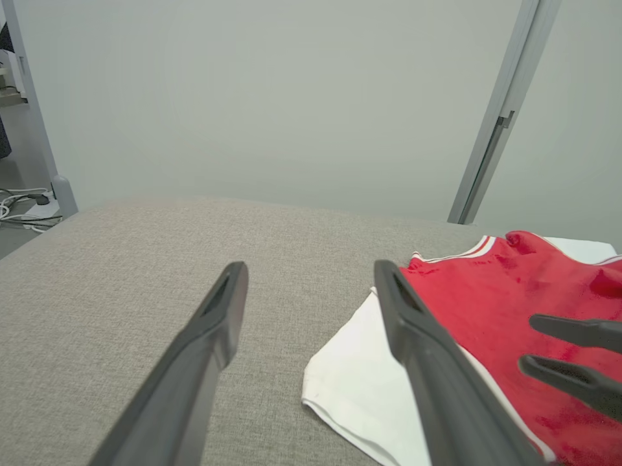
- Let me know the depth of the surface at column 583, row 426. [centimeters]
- Close to 18.0 centimeters.
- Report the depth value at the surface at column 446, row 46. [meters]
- I'd say 0.593 meters.
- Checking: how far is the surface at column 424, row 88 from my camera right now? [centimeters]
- Looks like 63.0 centimeters.
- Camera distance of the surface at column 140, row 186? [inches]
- 30.7 inches or so.
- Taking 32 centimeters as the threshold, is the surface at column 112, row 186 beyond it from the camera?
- yes
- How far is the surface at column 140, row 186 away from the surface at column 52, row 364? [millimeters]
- Roughly 656 millimeters.
